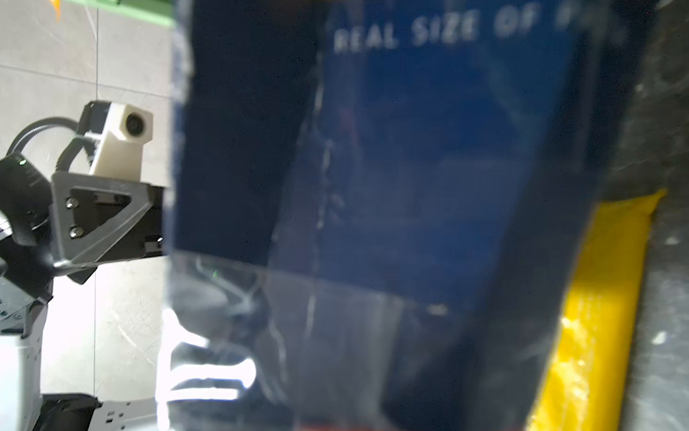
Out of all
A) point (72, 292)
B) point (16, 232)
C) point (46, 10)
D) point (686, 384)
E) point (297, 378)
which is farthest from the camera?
point (72, 292)

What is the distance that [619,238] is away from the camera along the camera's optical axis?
16.3cm

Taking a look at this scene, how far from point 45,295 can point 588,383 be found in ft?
1.428

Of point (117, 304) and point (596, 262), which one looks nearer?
point (596, 262)

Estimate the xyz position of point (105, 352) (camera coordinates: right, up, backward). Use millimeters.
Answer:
(-548, -295, -701)

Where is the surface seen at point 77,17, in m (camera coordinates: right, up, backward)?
(-0.518, 0.358, -0.592)

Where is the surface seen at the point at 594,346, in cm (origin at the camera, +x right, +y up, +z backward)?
(13.1, -6.4, -16.8)

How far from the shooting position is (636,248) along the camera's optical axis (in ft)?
0.525

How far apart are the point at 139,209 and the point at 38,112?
0.608 meters

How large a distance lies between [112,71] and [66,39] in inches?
3.40

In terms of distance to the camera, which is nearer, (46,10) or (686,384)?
(686,384)

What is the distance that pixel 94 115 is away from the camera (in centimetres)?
29.1

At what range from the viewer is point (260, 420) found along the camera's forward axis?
6.1cm

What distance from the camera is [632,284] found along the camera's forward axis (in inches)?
6.34

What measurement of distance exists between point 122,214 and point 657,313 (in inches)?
12.93

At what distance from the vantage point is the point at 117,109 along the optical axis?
284 millimetres

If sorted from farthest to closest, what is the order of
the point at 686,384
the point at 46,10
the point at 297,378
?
the point at 46,10 → the point at 686,384 → the point at 297,378

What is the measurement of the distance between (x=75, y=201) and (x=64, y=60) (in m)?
0.577

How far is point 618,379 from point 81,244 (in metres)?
0.341

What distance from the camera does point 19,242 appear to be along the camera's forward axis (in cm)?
26.5

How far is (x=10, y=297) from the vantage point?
27.5 centimetres

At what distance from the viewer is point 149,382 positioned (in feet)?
2.468

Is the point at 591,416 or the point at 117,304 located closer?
the point at 591,416
